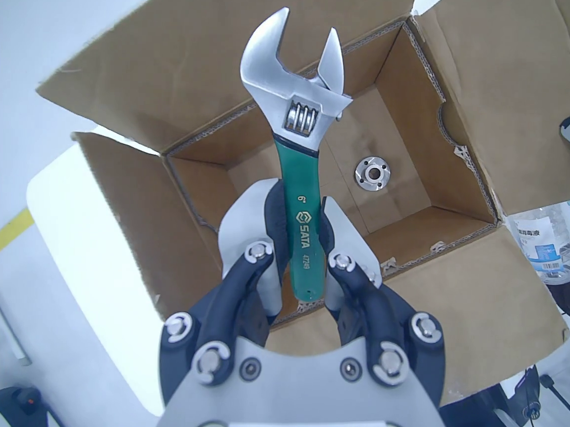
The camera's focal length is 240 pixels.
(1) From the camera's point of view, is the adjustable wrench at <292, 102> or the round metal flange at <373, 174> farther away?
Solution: The round metal flange is the more distant one.
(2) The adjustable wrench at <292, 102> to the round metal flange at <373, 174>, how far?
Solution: Around 323 mm.
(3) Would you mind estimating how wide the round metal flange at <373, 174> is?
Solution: Probably around 58 mm.
